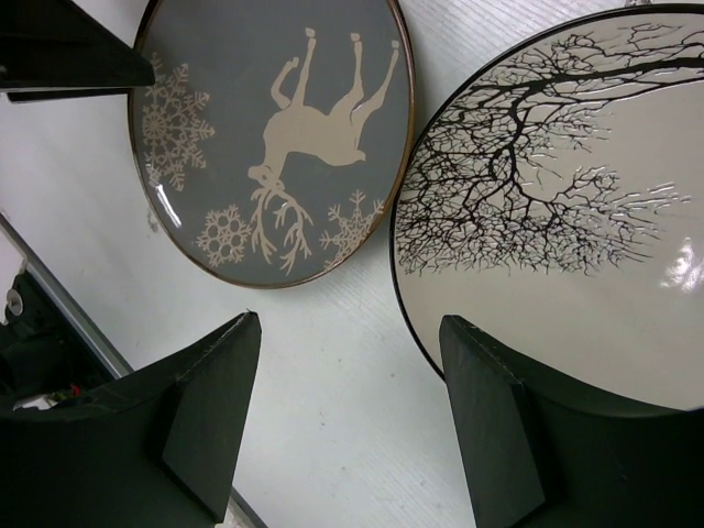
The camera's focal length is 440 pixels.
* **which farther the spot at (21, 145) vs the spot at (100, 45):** spot at (21, 145)
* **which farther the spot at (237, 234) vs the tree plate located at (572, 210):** spot at (237, 234)
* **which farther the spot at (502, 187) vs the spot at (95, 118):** spot at (95, 118)
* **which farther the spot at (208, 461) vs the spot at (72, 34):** spot at (72, 34)
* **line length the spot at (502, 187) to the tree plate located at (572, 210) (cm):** 3.7
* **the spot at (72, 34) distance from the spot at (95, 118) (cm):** 17.1
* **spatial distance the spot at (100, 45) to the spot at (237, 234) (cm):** 13.2
